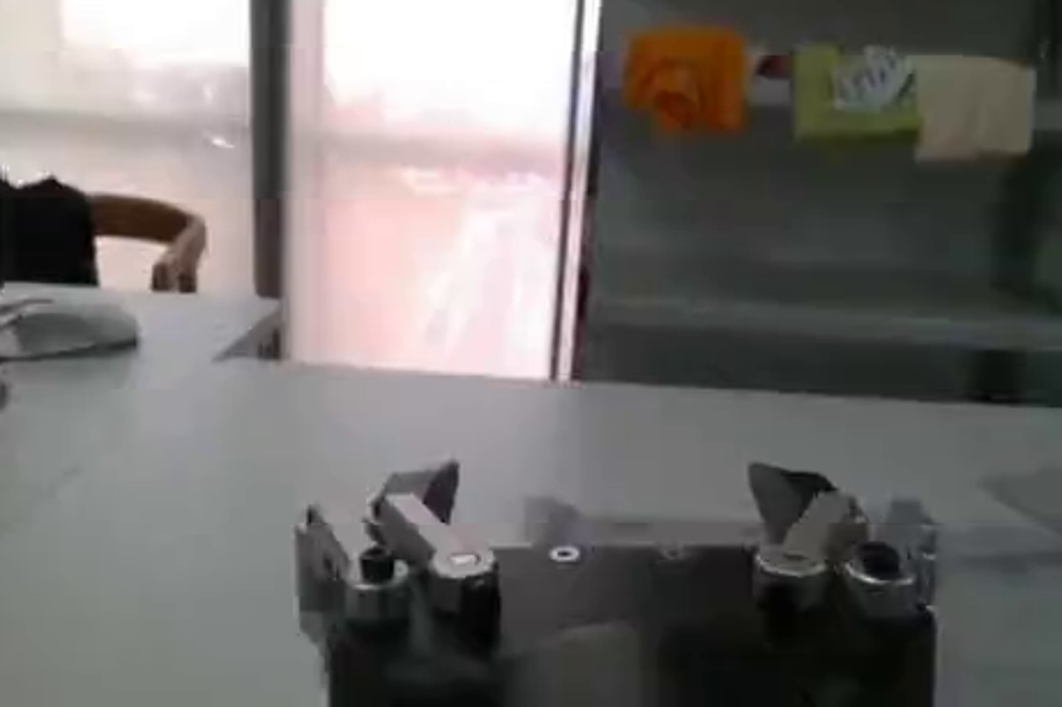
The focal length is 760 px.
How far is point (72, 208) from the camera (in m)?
1.566
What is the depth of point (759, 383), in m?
1.627
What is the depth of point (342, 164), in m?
1.771
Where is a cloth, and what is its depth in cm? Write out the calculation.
Position in the image: (687, 72)
Edge pixels: (625, 79), (747, 79)
Size in pixels = 747 - 625 = 122 px
Actual size ~ 18.5 cm
Distance from the camera = focal length * actual size / size in pixels = 760 * 18.5 / 122 = 115.2 cm
